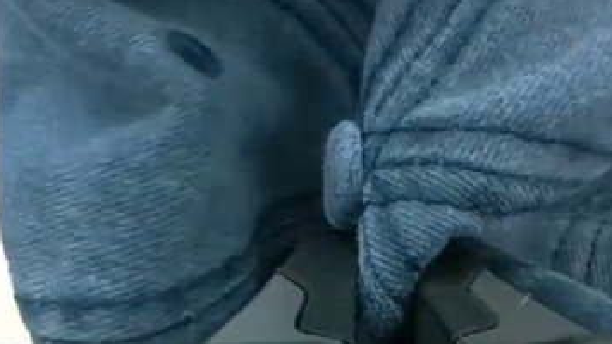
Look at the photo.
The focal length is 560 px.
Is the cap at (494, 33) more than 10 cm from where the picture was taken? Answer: no
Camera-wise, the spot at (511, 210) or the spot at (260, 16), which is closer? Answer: The spot at (511, 210), it seems.
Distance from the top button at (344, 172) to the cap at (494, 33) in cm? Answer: Around 3 cm, point to point.
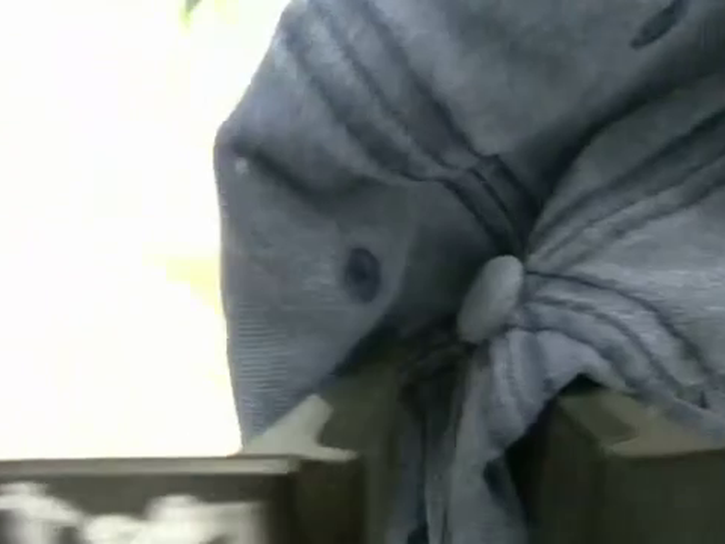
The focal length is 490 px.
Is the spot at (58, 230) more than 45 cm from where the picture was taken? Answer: no
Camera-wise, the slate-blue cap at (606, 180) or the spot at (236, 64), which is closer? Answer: The slate-blue cap at (606, 180), it seems.
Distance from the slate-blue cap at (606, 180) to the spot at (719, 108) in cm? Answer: Around 2 cm, point to point.
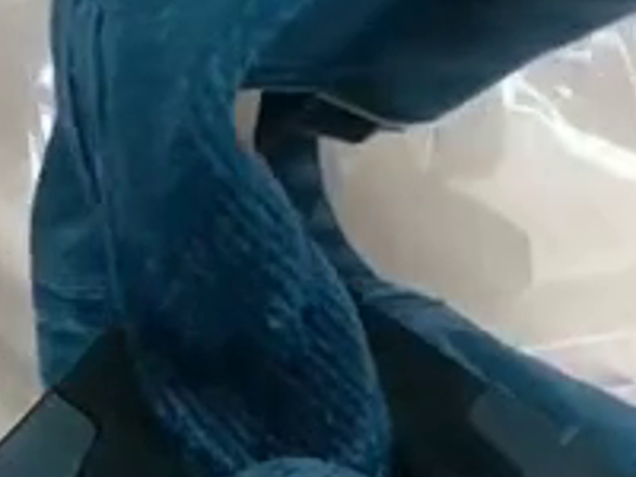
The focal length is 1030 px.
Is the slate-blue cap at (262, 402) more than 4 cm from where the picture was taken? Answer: yes
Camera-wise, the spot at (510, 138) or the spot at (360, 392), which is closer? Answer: The spot at (360, 392), it seems.
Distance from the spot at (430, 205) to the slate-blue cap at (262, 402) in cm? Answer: Around 20 cm, point to point.
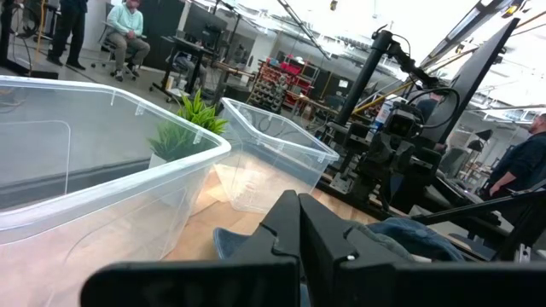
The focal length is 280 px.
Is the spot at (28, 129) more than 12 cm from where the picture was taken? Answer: yes
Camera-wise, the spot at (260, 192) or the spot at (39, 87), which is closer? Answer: The spot at (39, 87), it seems.
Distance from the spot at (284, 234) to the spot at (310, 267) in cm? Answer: Around 2 cm, point to point.
